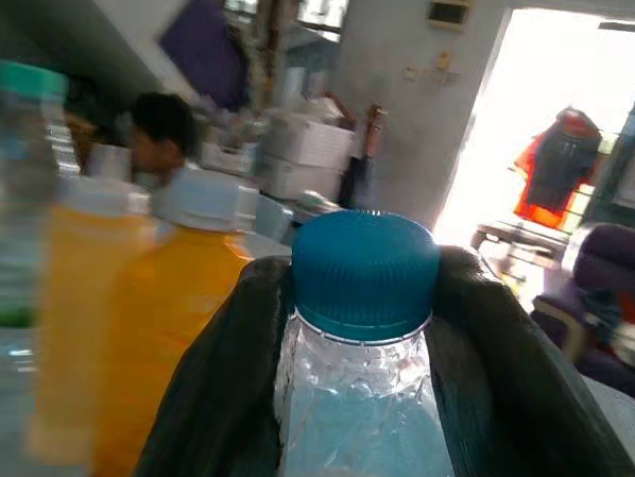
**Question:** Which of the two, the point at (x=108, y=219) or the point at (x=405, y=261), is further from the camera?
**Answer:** The point at (x=108, y=219)

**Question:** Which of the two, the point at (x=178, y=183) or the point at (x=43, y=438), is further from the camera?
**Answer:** The point at (x=43, y=438)

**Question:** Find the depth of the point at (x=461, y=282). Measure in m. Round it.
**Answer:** ~0.08 m

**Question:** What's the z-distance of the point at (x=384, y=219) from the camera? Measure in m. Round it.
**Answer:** ~0.09 m

